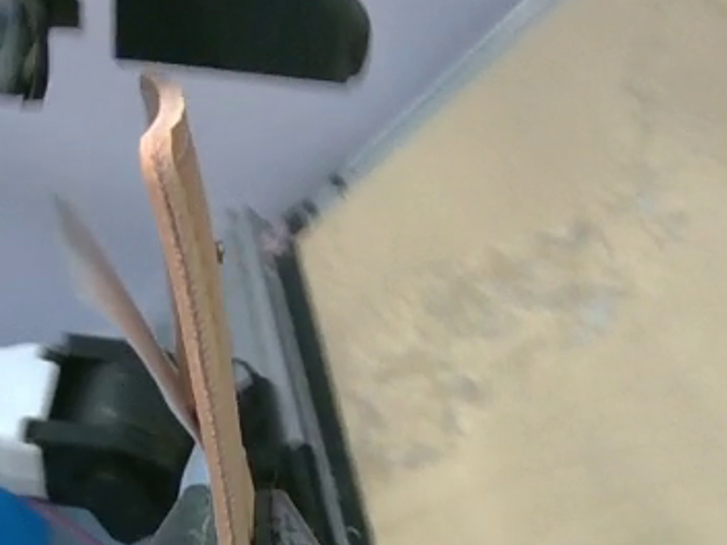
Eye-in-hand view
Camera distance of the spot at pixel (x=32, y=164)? The spot at pixel (x=32, y=164) sits about 26.0 in away.
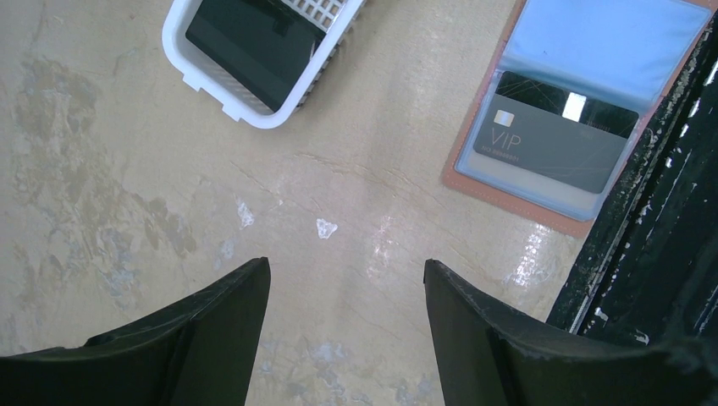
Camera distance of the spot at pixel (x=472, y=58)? The spot at pixel (x=472, y=58) sits about 9.6 in away.
